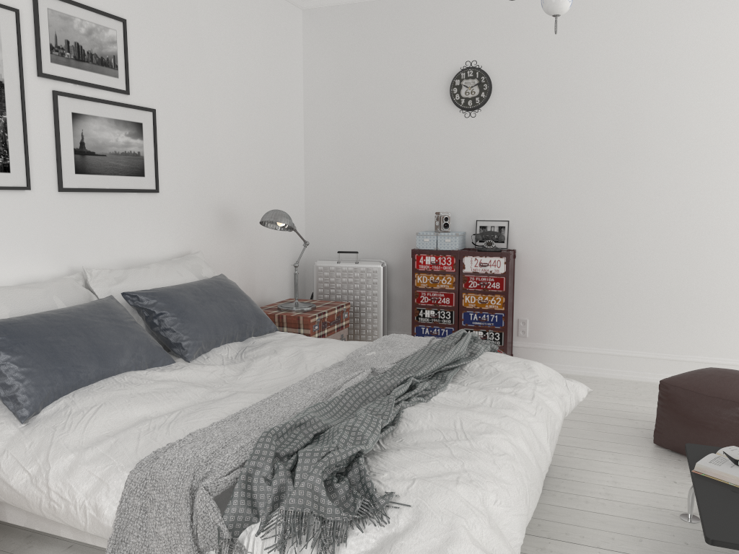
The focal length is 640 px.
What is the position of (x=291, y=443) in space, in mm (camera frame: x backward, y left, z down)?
(-1946, 238, 508)

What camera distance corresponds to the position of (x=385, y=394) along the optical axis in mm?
2488

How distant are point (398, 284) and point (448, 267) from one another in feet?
1.99

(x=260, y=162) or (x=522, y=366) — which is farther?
(x=260, y=162)

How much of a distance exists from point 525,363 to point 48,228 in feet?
7.92

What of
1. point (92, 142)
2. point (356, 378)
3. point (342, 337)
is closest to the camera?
point (356, 378)

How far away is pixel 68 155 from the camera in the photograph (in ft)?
10.5

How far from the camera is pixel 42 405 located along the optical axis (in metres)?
2.30

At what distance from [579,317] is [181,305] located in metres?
2.98

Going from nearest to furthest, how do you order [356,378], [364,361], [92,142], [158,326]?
[356,378] → [364,361] → [158,326] → [92,142]

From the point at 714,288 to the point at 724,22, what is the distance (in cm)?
177

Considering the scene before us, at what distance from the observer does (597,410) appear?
4025mm

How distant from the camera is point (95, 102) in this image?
3339 mm

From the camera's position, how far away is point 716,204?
4.37 metres

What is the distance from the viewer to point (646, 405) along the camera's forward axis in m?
4.11

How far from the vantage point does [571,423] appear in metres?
3.80

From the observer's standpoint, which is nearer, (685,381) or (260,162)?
(685,381)

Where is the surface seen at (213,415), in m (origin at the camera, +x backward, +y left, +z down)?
(-2.29, 0.56, 0.50)

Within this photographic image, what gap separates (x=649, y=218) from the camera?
454 cm

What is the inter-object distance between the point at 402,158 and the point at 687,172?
2085mm

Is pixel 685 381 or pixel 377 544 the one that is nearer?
pixel 377 544

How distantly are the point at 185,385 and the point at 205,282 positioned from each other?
3.24 feet

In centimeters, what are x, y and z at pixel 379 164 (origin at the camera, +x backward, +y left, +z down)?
(-525, -9, -92)
